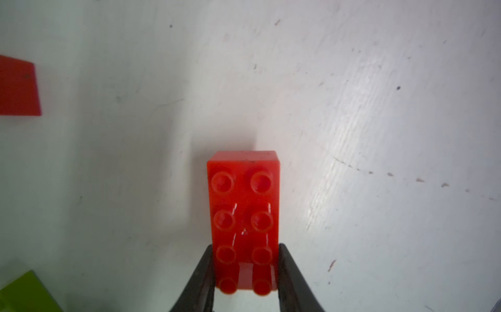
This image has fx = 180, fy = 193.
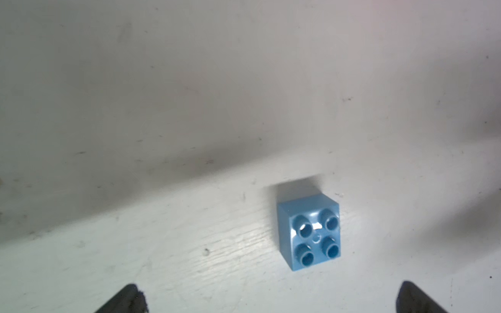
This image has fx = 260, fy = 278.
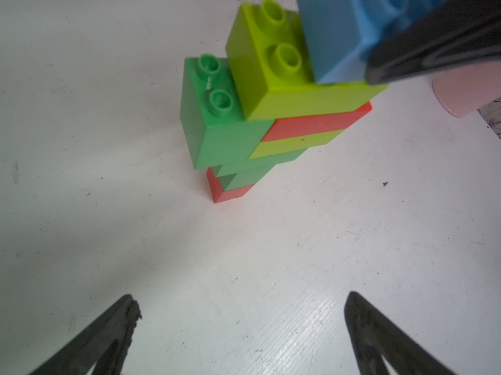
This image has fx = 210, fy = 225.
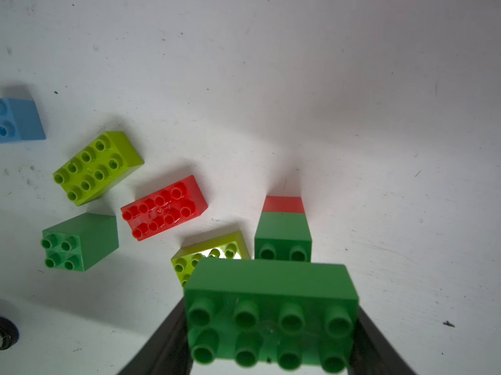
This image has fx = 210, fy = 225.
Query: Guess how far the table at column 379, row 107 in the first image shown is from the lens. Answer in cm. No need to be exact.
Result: The camera's distance to the table at column 379, row 107 in the first image shown comes out to 10 centimeters.
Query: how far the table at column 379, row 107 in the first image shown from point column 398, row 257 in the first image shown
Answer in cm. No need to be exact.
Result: The real-world distance between the table at column 379, row 107 in the first image shown and point column 398, row 257 in the first image shown is approximately 10 centimeters.
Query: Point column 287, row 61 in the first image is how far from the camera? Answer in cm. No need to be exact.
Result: Measured from the camera, point column 287, row 61 in the first image is 10 centimeters away.
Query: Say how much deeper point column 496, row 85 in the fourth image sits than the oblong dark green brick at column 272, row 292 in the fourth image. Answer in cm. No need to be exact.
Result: The distance from the camera to point column 496, row 85 in the fourth image exceeds that to the oblong dark green brick at column 272, row 292 in the fourth image by 8 centimeters.
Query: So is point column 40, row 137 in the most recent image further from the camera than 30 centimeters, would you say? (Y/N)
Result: N
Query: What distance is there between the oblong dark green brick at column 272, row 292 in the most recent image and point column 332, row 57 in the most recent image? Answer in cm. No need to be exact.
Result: The 3D distance between the oblong dark green brick at column 272, row 292 in the most recent image and point column 332, row 57 in the most recent image comes to 16 centimeters.
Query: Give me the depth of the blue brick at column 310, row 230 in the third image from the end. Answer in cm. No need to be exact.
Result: The blue brick at column 310, row 230 in the third image from the end is at a depth of 14 centimeters.
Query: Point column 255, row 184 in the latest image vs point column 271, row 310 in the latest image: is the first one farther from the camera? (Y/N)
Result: Y
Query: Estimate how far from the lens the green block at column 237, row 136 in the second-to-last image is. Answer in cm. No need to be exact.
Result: Along the camera's viewing axis, the green block at column 237, row 136 in the second-to-last image is 9 centimeters out.
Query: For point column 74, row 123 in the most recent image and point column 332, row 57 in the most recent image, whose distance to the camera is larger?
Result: Ranking point column 74, row 123 in the most recent image and point column 332, row 57 in the most recent image by depth, the farther comes out as point column 74, row 123 in the most recent image.
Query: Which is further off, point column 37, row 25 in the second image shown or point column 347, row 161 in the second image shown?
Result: From the camera's viewpoint, the farther of point column 37, row 25 in the second image shown and point column 347, row 161 in the second image shown is point column 347, row 161 in the second image shown.
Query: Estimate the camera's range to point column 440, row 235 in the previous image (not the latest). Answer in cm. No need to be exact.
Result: The camera's distance to point column 440, row 235 in the previous image (not the latest) comes out to 31 centimeters.
